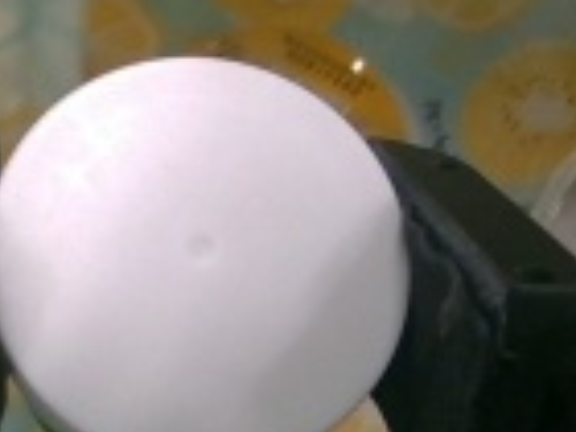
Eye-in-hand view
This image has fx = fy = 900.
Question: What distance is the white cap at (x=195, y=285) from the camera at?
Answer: I'd say 7.7 cm.

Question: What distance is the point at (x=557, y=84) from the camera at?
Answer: I'd say 28.8 cm.

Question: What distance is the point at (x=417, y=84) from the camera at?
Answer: I'd say 29.9 cm.

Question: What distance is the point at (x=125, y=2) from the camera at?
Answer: I'd say 29.1 cm.

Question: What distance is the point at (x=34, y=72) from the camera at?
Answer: I'd say 15.2 cm.

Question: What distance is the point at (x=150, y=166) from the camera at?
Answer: I'd say 7.9 cm.

